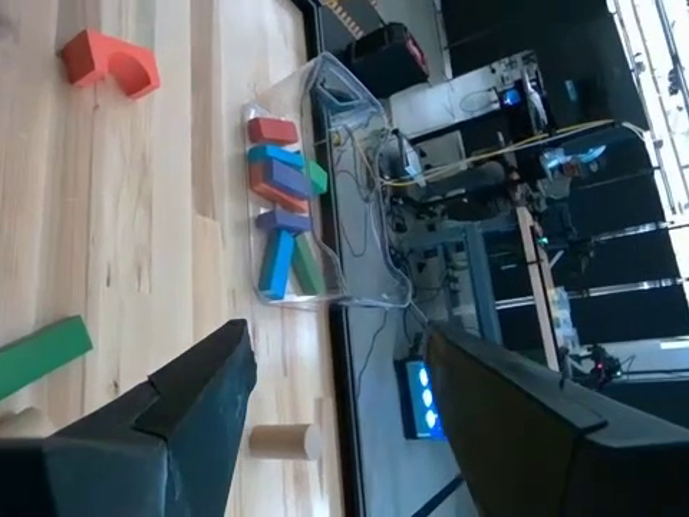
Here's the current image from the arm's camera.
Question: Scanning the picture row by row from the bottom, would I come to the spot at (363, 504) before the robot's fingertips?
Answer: Yes.

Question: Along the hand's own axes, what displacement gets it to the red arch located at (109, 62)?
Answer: Go 15.6 cm to the left, 7.2 cm up and 27.8 cm forward.

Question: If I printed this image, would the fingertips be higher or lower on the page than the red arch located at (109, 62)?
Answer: In the image, the fingertips appear lower than the red arch located at (109, 62).

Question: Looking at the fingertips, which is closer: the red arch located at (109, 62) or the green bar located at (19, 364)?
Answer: Closer one's the green bar.

